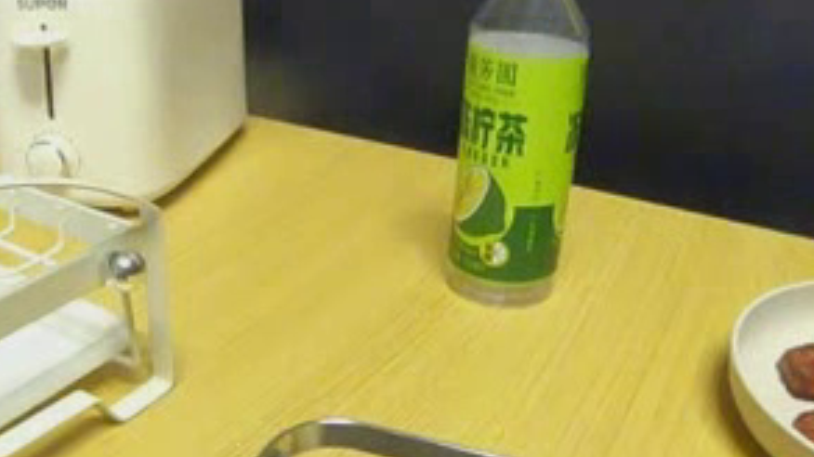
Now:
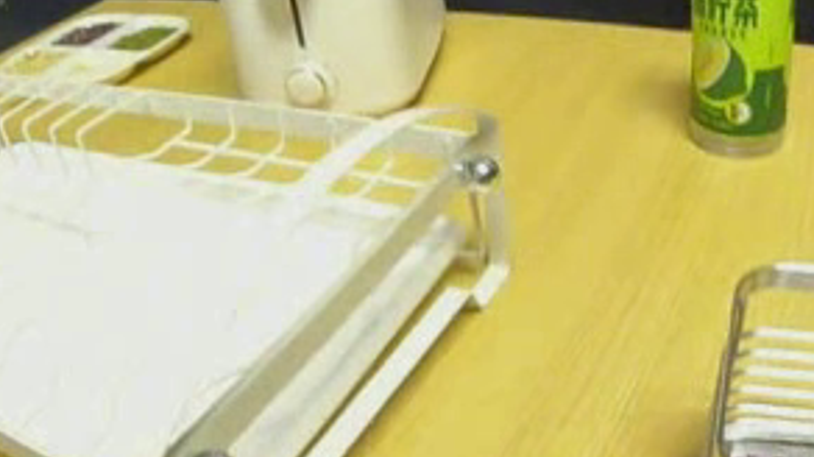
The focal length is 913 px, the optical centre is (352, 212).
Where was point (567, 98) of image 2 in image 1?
[330, 219]
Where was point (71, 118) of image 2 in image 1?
out of view
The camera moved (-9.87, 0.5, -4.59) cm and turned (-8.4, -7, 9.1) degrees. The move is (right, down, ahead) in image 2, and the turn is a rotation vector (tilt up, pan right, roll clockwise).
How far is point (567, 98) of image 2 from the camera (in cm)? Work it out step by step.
Same point in image 1: (330, 219)
Lens distortion: too large to triangulate
Depth: about 59.4 cm
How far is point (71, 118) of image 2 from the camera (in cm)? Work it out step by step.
Same point in image 1: out of view, so can't triangulate
Depth: about 66.7 cm
